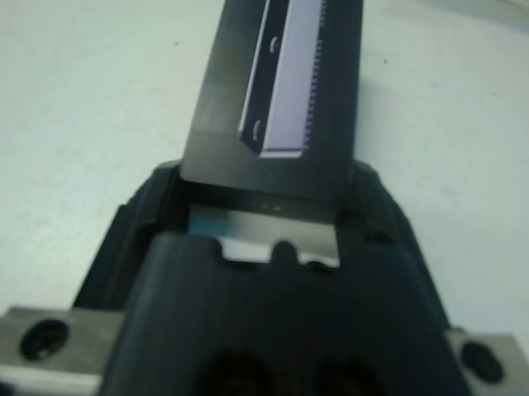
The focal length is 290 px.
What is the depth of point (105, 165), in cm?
12.6
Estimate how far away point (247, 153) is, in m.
0.094
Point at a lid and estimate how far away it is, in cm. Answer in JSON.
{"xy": [287, 78], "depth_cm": 10.2}
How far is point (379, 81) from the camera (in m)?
0.172
